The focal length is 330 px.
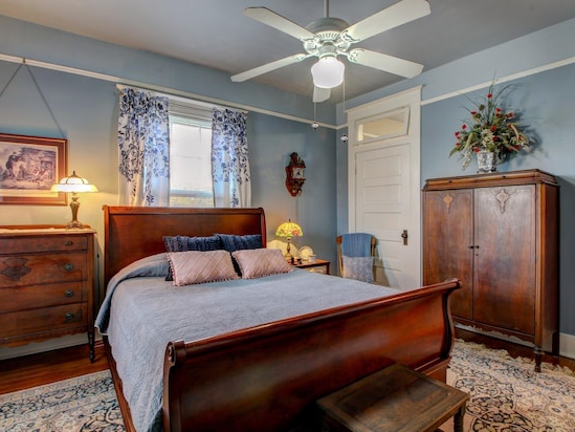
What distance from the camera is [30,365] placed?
282cm

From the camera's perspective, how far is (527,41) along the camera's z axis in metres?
3.18

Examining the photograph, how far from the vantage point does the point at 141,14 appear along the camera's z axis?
2.85 metres

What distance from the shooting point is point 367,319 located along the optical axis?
1.76m

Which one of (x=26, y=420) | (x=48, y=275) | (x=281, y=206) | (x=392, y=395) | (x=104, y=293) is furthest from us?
(x=281, y=206)

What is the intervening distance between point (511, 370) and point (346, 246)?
2350mm

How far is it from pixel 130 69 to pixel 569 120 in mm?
4236

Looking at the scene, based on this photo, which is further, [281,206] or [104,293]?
[281,206]

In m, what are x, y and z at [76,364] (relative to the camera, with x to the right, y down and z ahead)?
(-1.76, 1.24, 2.85)

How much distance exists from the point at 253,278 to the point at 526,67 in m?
3.33

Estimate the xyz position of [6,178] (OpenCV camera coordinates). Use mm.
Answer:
(-2421, -321, 2951)

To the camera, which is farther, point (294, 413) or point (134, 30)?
point (134, 30)

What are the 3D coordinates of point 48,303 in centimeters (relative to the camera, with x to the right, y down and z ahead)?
(-191, 70, 272)

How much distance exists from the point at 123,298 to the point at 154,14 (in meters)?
2.33

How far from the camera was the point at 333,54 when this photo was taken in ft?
7.18

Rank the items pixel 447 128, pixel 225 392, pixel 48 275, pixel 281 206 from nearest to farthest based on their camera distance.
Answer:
pixel 225 392 → pixel 48 275 → pixel 447 128 → pixel 281 206

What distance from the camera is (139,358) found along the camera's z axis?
5.36 ft

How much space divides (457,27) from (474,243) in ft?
6.59

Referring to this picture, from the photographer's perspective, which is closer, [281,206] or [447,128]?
[447,128]

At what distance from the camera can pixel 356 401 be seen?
1493 millimetres

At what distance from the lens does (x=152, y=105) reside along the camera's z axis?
3508 mm

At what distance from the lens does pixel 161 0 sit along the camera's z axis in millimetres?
2659

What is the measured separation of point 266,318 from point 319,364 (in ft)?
1.27
